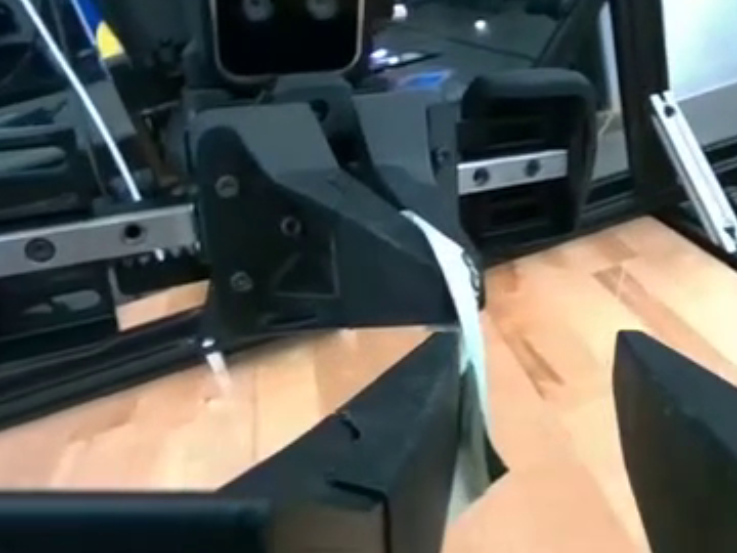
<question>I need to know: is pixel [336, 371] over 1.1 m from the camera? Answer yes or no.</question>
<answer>No.</answer>
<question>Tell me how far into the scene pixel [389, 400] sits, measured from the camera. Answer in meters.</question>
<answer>0.080 m, roughly.</answer>
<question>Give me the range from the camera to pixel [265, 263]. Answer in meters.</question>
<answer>Estimated at 0.175 m.</answer>
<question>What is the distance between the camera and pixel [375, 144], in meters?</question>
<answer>0.171 m, roughly.</answer>
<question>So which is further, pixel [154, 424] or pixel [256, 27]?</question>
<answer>The more distant is pixel [154, 424].</answer>
